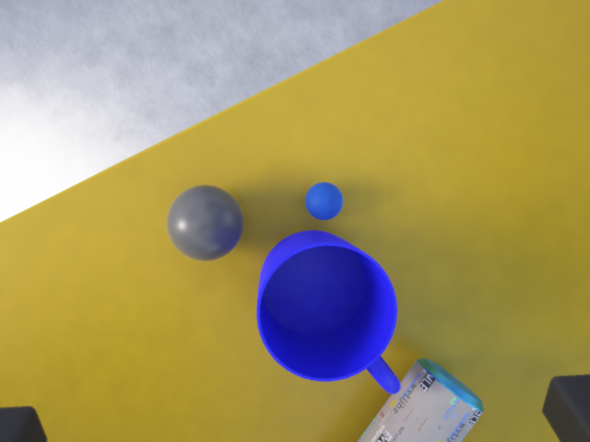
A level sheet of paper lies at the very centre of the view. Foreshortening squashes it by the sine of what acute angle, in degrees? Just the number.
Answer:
84
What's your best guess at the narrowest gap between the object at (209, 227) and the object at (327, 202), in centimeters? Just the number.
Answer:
4.3
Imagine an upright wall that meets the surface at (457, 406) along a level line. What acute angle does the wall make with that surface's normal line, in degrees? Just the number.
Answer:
5
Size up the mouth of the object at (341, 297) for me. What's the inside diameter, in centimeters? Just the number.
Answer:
7.5
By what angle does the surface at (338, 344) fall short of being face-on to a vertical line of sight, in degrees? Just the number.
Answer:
89
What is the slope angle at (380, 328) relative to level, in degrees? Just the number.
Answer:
90
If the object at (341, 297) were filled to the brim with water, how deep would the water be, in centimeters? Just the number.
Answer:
7.6
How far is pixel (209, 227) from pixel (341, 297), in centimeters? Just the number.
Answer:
11.2
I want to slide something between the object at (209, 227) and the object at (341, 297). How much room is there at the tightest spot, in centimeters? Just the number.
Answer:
2.3
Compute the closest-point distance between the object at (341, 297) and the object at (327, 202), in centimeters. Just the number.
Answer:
0.8
